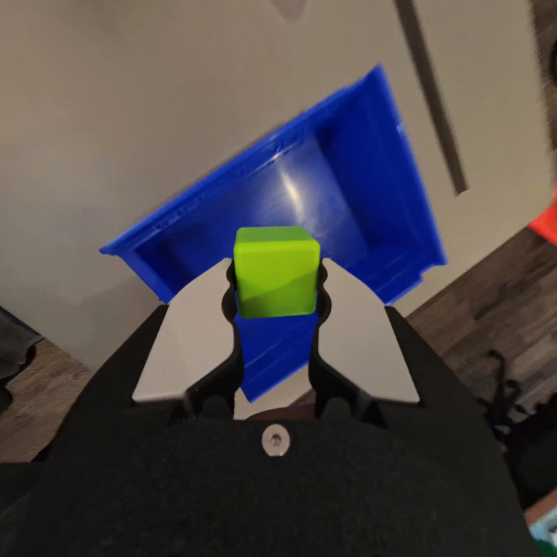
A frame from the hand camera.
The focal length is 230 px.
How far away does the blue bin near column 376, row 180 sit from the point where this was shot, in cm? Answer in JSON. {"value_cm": 27.5}
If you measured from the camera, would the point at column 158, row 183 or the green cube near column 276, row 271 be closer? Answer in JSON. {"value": "green cube near column 276, row 271"}
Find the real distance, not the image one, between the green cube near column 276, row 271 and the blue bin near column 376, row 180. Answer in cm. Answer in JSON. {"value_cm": 22.8}
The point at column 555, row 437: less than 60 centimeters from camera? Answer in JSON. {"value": false}
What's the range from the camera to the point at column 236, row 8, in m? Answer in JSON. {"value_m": 0.242}
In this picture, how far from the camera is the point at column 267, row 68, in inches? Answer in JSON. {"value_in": 10.4}
